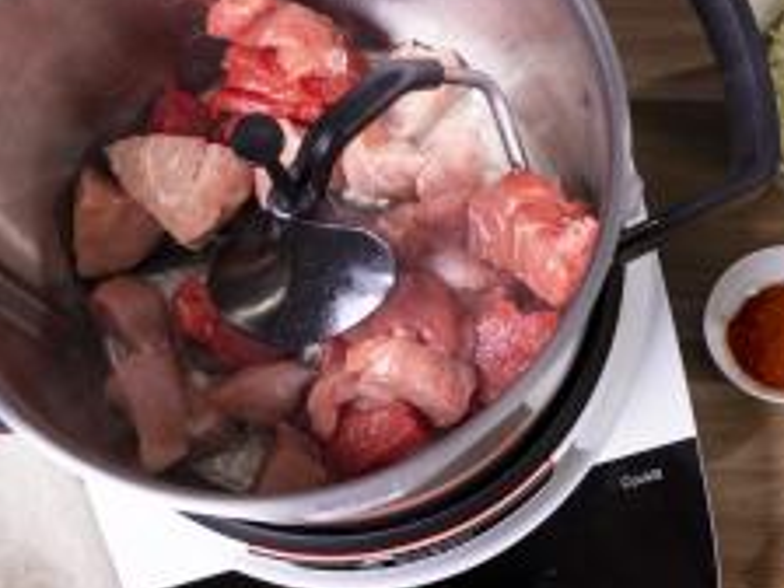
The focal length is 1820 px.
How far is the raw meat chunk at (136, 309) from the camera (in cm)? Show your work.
Edges: (92, 311), (169, 311)
Actual size: about 4.2 cm
Apparent size = 169 - 92 = 77 px
Depth = focal length * actual size / apparent size = 1820 * 4.2 / 77 = 99.3 cm
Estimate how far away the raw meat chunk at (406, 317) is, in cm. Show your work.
Edges: (344, 336), (468, 340)
Actual size: about 6.5 cm
Apparent size = sqrt((468 - 344)^2 + (340 - 336)^2) = 124 px
Depth = focal length * actual size / apparent size = 1820 * 6.5 / 124 = 95.4 cm
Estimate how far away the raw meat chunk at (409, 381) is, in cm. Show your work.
Edges: (346, 351), (472, 402)
Actual size: about 7.0 cm
Apparent size = sqrt((472 - 346)^2 + (402 - 351)^2) = 136 px
Depth = focal length * actual size / apparent size = 1820 * 7.0 / 136 = 93.7 cm
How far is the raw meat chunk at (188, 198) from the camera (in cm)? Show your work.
Edges: (118, 142), (212, 237)
Actual size: about 7.3 cm
Apparent size = sqrt((212 - 118)^2 + (237 - 142)^2) = 134 px
Depth = focal length * actual size / apparent size = 1820 * 7.3 / 134 = 99.1 cm
